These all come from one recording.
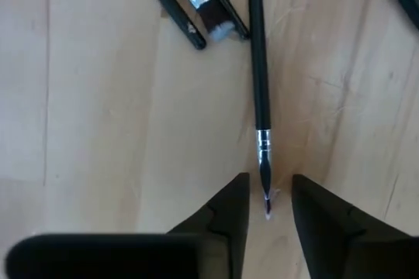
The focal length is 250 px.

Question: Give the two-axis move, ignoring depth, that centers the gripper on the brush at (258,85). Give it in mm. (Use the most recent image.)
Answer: 7 mm to the left; 42 mm up

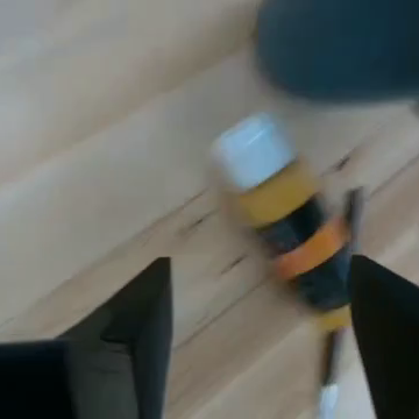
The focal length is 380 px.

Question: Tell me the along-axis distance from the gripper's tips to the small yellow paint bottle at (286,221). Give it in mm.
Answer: 54 mm

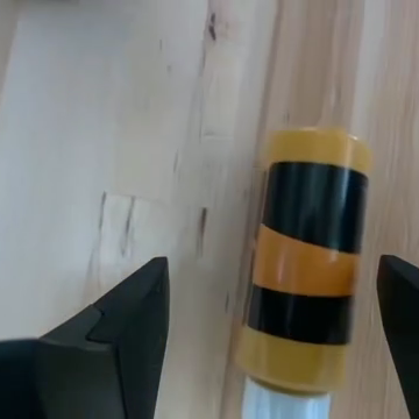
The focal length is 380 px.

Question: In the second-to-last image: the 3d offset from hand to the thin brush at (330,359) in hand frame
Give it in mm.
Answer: 48 mm to the right; 89 mm down; 68 mm forward

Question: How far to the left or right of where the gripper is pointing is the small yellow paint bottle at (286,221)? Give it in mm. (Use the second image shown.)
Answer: 16 mm to the right

